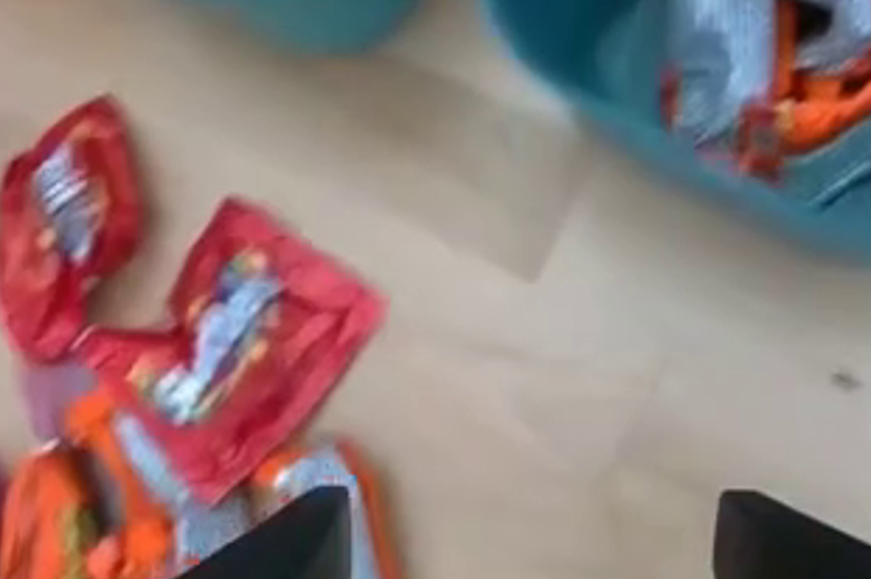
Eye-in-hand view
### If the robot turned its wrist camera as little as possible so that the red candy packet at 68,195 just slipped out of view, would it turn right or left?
Right

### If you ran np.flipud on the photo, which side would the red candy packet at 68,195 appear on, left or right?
Left

